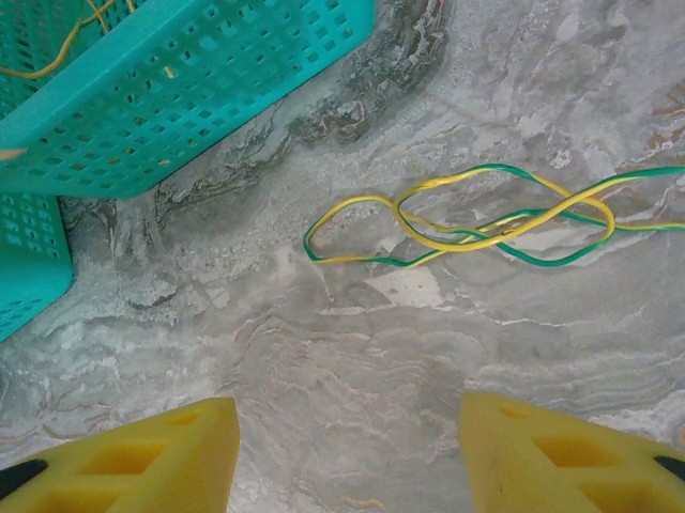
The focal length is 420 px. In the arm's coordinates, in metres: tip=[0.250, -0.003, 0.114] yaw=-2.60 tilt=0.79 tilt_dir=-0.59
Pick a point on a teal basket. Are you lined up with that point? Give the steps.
Teal basket: pixel (214, 86)
Spot straight below the gripper: (440, 389)
Offset right in the image: about -0.085 m
Offset up in the image: about 0.143 m
Image right, in the arm's axes = (cos(yaw), sin(yaw)) = (cos(-2.60), sin(-2.60)) = (-0.857, -0.516)
Image up, in the arm's axes = (-sin(yaw), cos(yaw)) = (0.516, -0.857)
Move = offset right * image right + offset up * image up = -0.085 * (-0.857, -0.516) + 0.143 * (0.516, -0.857) = (0.147, -0.079) m
Target = tip + move = (0.250, -0.003) + (0.147, -0.079) = (0.397, -0.082) m
Distance to move = sqrt(0.147^2 + (-0.079)^2) = 0.167 m
Lined up (within 0.02 m)? 0.167 >= 0.02, so no
